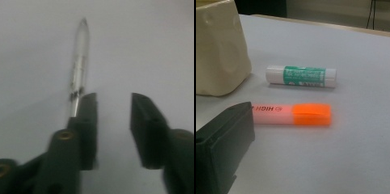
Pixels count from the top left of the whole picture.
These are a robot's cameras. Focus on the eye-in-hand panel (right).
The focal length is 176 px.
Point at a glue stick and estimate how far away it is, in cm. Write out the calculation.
Pixel: (301, 75)
Endpoints: (265, 74), (336, 78)
Size in the image = sqrt((336 - 265)^2 + (78 - 74)^2) = 71 px
Physical size ≈ 9.7 cm
Depth = focal length * physical size / size in the image = 176 * 9.7 / 71 = 24.0 cm
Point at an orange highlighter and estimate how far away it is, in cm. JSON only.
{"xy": [292, 113], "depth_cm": 18.4}
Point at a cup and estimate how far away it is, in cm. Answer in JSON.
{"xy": [199, 44], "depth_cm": 18.1}
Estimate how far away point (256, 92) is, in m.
0.238
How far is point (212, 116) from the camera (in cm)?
20.2
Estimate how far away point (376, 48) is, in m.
0.346
